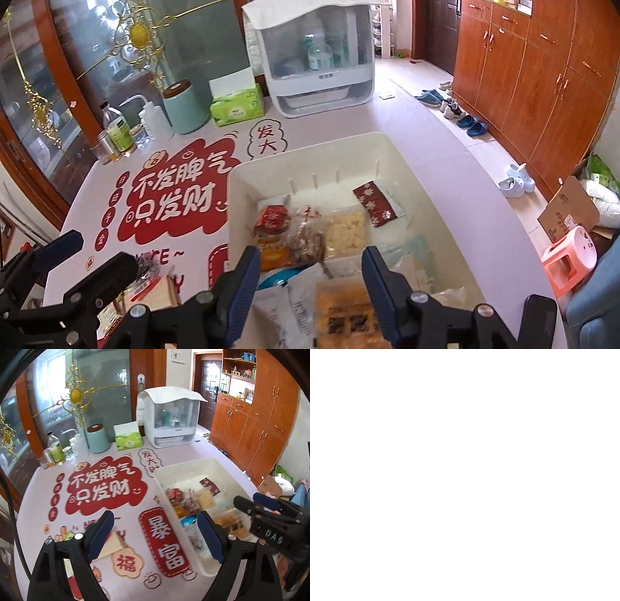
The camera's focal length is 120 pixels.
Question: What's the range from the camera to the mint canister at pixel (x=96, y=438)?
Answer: 49.8 cm.

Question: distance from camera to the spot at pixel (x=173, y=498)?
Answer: 32.0 cm.

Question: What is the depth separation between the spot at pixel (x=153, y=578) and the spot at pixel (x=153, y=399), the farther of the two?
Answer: 16.1 cm.

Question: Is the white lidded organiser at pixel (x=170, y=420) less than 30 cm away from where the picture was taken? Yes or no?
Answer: No.

